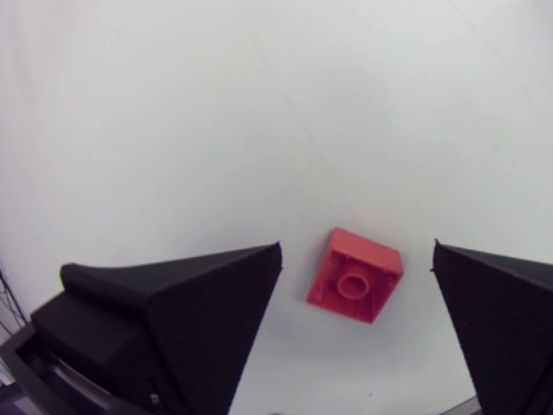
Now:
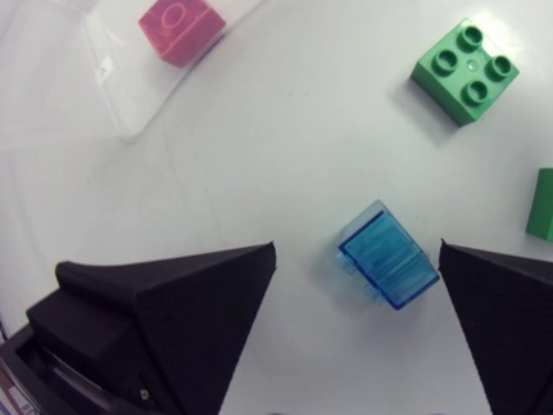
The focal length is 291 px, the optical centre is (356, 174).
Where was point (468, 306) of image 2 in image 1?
on the gripper
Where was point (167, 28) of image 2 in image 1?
out of view
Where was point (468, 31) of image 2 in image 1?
out of view
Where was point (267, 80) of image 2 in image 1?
out of view
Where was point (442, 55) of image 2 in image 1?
out of view
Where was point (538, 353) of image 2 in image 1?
on the gripper
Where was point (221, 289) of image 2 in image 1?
on the gripper
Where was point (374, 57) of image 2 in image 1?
out of view
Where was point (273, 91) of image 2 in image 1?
out of view
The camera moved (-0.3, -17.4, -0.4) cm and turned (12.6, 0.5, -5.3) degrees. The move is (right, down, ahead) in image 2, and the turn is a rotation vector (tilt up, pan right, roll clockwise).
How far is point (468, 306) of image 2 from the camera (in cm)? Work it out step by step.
In image 1: it moves with the camera, so can't triangulate
Depth by eye ≈ 8.2 cm
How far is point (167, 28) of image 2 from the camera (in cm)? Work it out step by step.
In image 1: out of view, so can't triangulate
Depth by eye ≈ 9.7 cm
